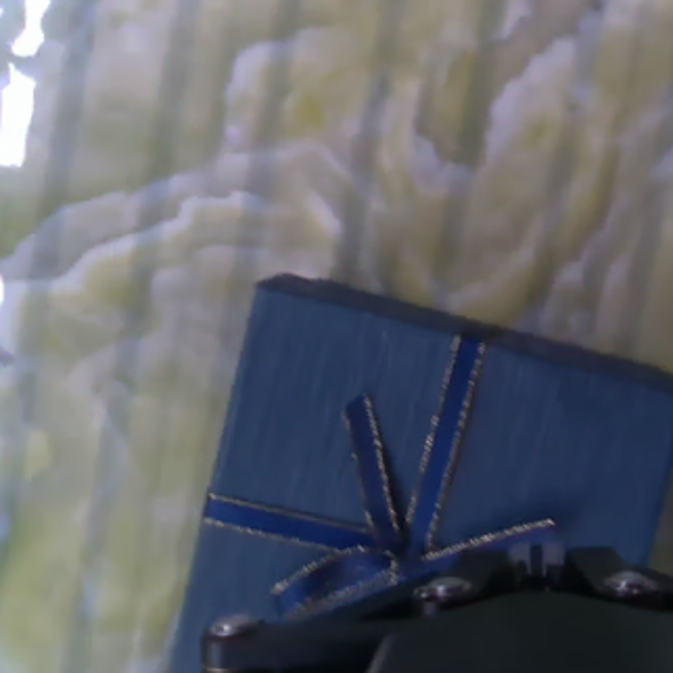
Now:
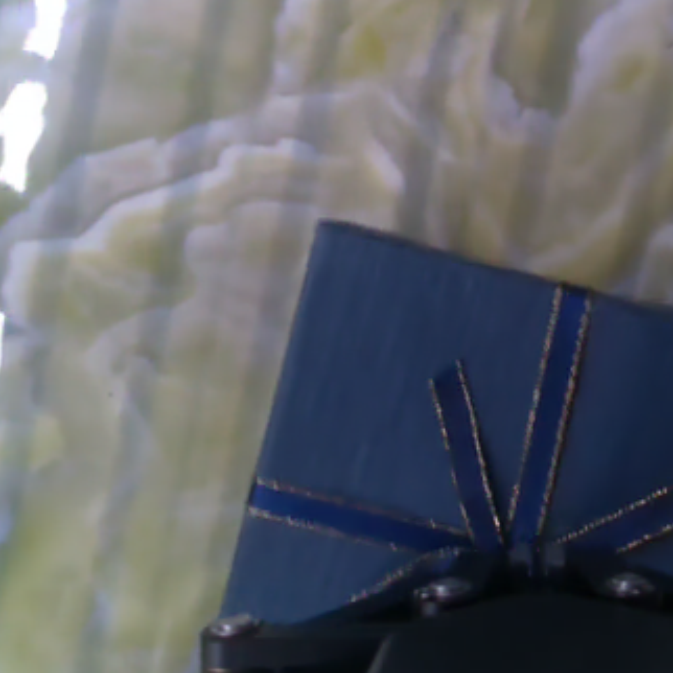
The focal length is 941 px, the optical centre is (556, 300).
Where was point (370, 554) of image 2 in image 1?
[303, 553]
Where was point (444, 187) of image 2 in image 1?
[376, 232]
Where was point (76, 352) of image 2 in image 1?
[59, 376]
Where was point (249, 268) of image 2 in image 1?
[208, 304]
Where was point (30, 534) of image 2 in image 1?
[24, 532]
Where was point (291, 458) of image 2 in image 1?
[237, 478]
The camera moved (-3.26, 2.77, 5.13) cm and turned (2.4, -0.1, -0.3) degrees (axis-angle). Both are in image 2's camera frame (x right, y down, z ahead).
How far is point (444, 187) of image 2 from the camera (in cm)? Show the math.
Match in image 1: (376, 232)
Lens distortion: small
Without the rotation = (376, 232) rotated by (-2.4, 0.1, 0.3) degrees = (378, 271)
Disparity in y = 271 - 187 = 84 px
Pixels from centre = 271 - 300 = -29 px
Depth = (focal length * move down - pixels from centre * move ahead) / disparity = (941 * 2.77 - (-29) * 5.13) / 84 = (2606.57 - (-148.77)) / 84 = 2755.34 / 84 = 32.8 cm
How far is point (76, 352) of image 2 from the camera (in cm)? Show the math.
Match in image 1: (59, 376)
Lens distortion: small
Without the rotation = (59, 376) rotated by (-2.4, 0.1, 0.3) degrees = (59, 413)
Disparity in y = 413 - 352 = 61 px
Pixels from centre = 413 - 300 = 113 px
Depth = (focal length * move down - pixels from centre * move ahead) / disparity = (941 * 2.77 - 113 * 5.13) / 61 = (2606.57 - 579.69) / 61 = 2026.88 / 61 = 33.2 cm
